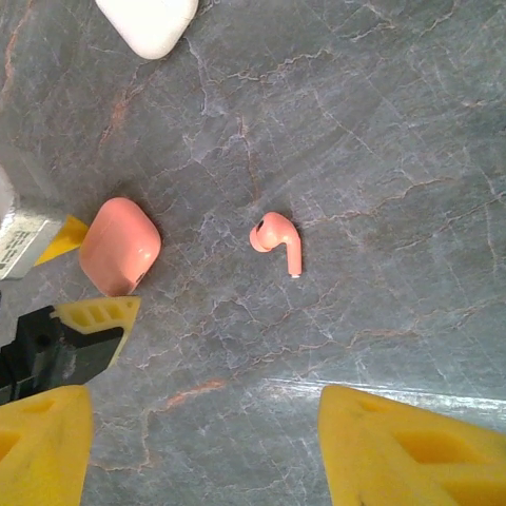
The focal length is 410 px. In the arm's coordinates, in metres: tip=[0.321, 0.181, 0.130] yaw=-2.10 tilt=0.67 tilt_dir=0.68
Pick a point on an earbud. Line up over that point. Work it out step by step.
Earbud: at (275, 231)
Going straight down, the gripper lands at: (357, 281)
Error right in the image ≈ -0.033 m
Error up in the image ≈ 0.021 m
Image right, in the arm's axes = (cos(yaw), sin(yaw)) = (cos(-2.10), sin(-2.10)) = (-0.505, -0.863)
Image up, in the arm's axes = (-sin(yaw), cos(yaw)) = (0.863, -0.505)
Move = error right * image right + error up * image up = -0.033 * (-0.505, -0.863) + 0.021 * (0.863, -0.505) = (0.035, 0.018) m
New position = tip + move = (0.321, 0.181) + (0.035, 0.018) = (0.356, 0.199) m
Distance to move = sqrt(0.035^2 + 0.018^2) = 0.039 m
Lined up to begin with (within 0.02 m)? 0.039 >= 0.02, so no
